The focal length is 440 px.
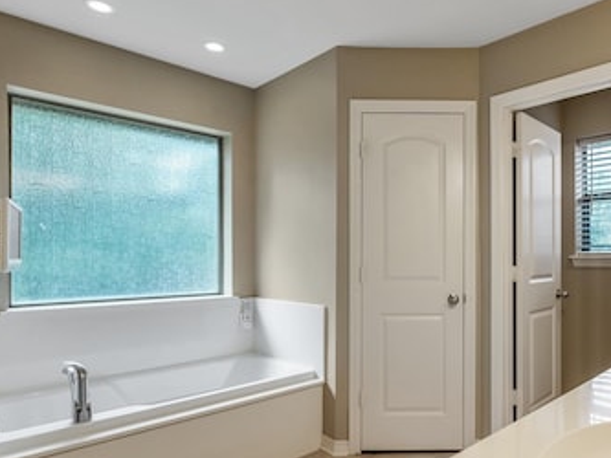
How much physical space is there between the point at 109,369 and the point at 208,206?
124 centimetres

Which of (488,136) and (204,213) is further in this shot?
(204,213)

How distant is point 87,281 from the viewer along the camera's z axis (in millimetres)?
2987

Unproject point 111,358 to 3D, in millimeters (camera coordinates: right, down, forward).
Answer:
(-1095, 793, 2895)

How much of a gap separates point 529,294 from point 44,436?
236 cm

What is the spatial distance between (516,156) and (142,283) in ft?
8.23

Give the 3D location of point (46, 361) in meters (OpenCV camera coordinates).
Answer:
(-1.33, 0.74, 2.71)

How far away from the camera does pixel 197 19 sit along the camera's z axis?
8.39 ft

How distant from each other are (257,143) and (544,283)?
227cm

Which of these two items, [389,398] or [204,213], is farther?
[204,213]

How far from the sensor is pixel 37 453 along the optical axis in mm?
1888

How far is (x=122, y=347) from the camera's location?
294 cm

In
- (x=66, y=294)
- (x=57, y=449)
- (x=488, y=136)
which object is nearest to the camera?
(x=57, y=449)

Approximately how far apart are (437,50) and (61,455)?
2676 millimetres

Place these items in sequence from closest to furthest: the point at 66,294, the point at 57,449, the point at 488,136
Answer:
the point at 57,449 → the point at 488,136 → the point at 66,294

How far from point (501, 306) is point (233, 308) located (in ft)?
6.28

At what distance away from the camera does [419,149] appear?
98.8 inches

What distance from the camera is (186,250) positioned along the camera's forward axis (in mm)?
3341

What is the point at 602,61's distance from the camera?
1.82 metres

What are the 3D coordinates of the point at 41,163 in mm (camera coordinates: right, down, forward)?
(-1400, -341, 2904)

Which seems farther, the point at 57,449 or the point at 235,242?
the point at 235,242

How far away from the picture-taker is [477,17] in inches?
84.7

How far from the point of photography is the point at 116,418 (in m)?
2.09
